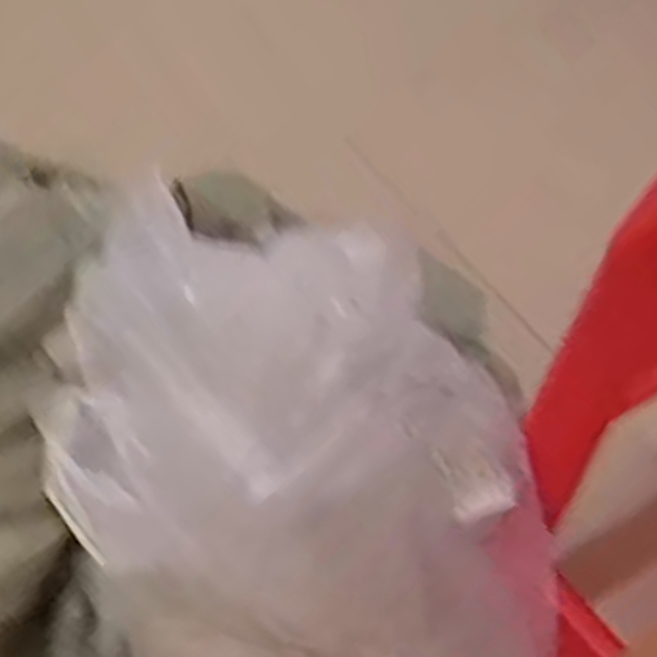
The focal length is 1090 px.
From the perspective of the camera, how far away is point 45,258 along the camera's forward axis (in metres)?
1.011

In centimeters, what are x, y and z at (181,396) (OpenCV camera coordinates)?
(-9.7, 4.5, 72.3)

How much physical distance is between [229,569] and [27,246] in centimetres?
43.8

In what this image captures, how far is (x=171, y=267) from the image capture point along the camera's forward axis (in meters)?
0.766

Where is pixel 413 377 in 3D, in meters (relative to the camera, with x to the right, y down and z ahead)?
(0.056, 0.032, 0.714)

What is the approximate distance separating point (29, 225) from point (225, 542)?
43.9cm

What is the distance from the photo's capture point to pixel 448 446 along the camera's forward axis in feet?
2.353

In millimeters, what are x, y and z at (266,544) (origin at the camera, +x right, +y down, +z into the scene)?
(-42, 143, 716)

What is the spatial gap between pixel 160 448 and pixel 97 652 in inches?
7.49

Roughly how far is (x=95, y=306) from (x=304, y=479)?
0.197 m

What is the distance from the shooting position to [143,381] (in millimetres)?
740

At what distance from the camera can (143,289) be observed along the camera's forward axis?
75.0 centimetres

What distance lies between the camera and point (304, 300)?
0.731 metres

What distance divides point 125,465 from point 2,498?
6.65 inches

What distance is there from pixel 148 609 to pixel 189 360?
18.8 centimetres

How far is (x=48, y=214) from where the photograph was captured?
1.020 meters

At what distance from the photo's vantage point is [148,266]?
0.764m

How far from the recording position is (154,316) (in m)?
0.736
